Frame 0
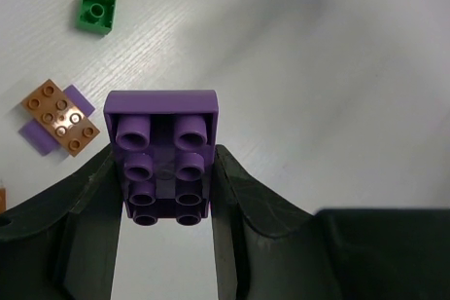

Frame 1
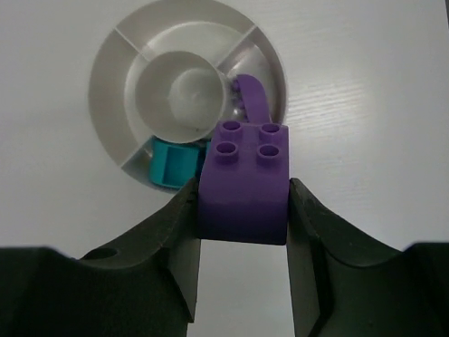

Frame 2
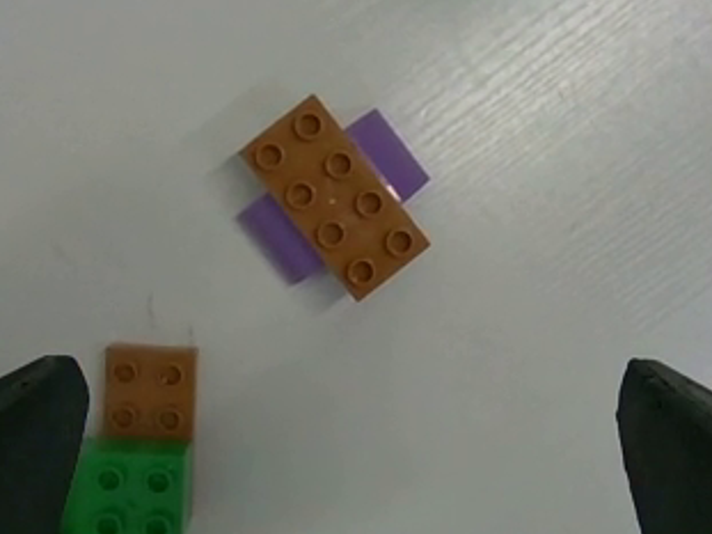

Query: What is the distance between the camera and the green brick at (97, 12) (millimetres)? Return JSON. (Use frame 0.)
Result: {"estimate_mm": 357}
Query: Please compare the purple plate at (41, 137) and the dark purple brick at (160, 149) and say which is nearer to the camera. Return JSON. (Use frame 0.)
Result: {"estimate": "dark purple brick"}
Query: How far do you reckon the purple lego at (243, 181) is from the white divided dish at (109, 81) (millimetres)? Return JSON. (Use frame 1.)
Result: {"estimate_mm": 210}
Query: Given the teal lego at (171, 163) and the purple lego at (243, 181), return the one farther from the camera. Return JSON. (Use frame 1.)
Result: {"estimate": "teal lego"}
